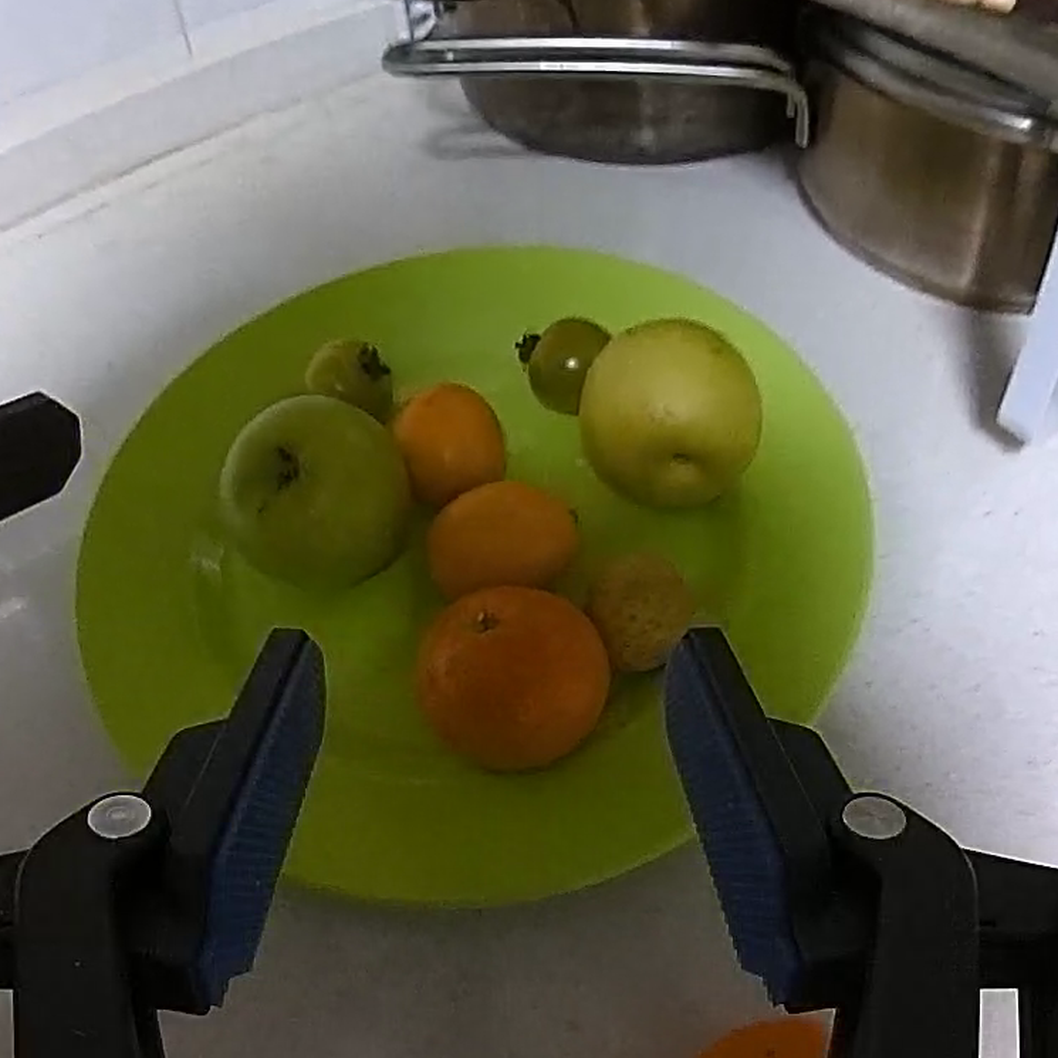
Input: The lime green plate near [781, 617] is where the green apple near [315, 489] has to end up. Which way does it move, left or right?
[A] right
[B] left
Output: A
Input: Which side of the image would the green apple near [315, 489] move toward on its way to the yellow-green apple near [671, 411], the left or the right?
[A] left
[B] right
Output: B
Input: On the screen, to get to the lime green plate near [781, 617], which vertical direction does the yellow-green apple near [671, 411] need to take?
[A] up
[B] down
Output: B
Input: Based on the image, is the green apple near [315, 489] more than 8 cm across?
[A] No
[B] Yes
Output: A
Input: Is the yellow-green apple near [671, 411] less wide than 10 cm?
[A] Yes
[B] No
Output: A
